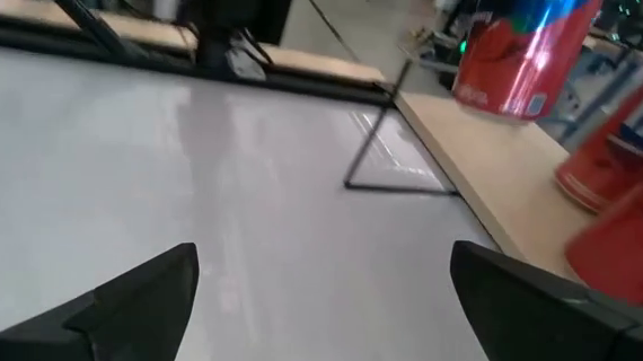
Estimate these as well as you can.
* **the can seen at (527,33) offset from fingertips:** Right 12.9 centimetres; up 7.3 centimetres; forward 14.1 centimetres.
